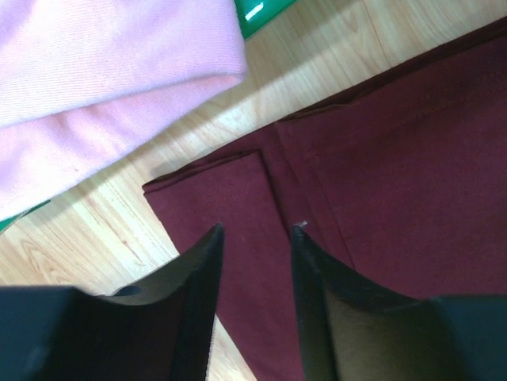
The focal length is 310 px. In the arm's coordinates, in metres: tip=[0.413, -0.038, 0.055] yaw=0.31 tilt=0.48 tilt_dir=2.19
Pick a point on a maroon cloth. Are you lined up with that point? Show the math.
Maroon cloth: pixel (391, 168)
Spot straight below the gripper: (267, 201)
Offset right in the image ≈ 0.066 m
Offset up in the image ≈ 0.026 m
Image right, in the arm's axes = (cos(yaw), sin(yaw)) = (cos(0.31), sin(0.31)) = (0.952, 0.305)
Image up, in the arm's axes = (-sin(yaw), cos(yaw)) = (-0.305, 0.952)
Move = offset right × image right + offset up × image up = 0.066 × (0.952, 0.305) + 0.026 × (-0.305, 0.952) = (0.055, 0.045) m
Target = tip + move = (0.413, -0.038) + (0.055, 0.045) = (0.468, 0.007) m
Length of the move = √(0.055² + 0.045²) = 0.071 m
Lined up (within 0.02 m)? 0.071 ≥ 0.02, so no
